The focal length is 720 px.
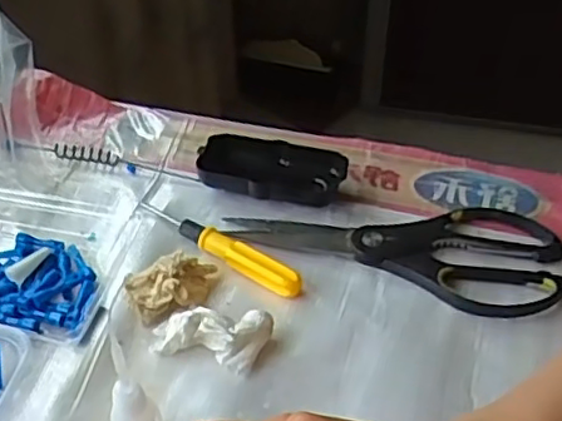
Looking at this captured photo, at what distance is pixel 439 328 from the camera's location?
47.3cm

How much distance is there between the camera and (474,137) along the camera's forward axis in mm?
2015

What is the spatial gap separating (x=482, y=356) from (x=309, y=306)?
10.9cm

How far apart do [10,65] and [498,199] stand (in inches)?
15.69

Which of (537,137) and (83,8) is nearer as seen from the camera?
(83,8)

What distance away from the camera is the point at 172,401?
0.42m

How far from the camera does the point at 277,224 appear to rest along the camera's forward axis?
1.747 feet

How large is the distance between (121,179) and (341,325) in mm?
230

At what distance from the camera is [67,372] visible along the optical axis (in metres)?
0.43

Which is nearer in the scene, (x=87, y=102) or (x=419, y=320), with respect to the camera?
(x=419, y=320)

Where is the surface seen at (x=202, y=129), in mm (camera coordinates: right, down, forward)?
(-69, -70, 631)

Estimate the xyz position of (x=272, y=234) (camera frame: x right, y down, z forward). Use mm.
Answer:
(-7, 18, 524)

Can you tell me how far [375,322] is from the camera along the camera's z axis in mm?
470

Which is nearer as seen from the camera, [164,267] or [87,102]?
[164,267]

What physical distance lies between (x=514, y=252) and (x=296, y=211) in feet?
0.49

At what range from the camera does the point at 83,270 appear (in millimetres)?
496

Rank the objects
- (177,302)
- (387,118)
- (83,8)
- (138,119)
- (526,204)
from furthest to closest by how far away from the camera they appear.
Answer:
1. (387,118)
2. (83,8)
3. (138,119)
4. (526,204)
5. (177,302)

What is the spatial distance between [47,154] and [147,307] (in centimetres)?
21.3

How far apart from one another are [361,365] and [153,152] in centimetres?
26.9

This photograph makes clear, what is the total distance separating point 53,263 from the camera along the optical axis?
495 mm

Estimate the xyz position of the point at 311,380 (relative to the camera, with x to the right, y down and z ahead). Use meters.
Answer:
(0.018, 0.101, 0.434)

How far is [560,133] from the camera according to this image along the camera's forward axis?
6.714 ft

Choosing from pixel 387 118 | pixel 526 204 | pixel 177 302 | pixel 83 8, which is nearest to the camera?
pixel 177 302
